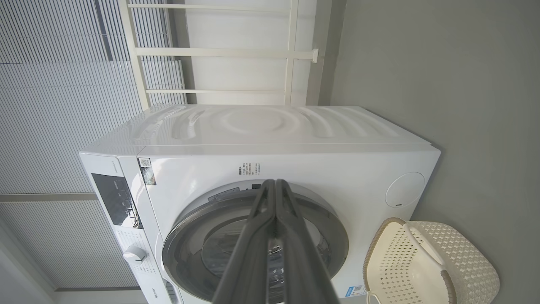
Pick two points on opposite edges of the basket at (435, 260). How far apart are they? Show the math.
True size ≈ 27.2 cm
Edges: (365, 260), (487, 260)
Size in the image = 487 - 365 = 122 px
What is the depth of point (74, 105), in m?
1.283
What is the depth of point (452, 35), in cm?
45.8
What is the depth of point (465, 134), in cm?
44.2
